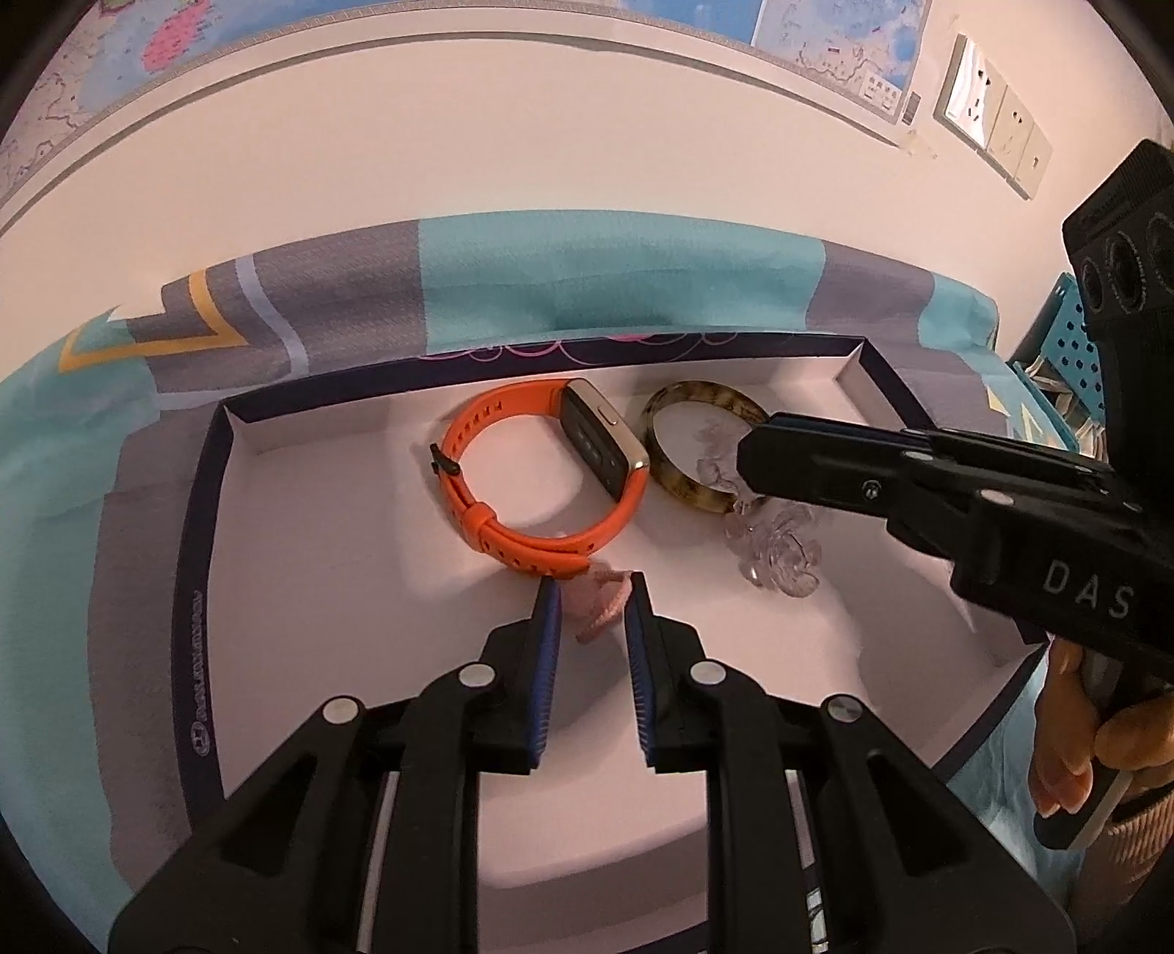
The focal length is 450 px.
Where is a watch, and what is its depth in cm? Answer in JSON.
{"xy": [609, 448], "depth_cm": 14.3}
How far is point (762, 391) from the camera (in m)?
0.201
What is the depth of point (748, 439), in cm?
11.6
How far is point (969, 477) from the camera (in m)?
0.065
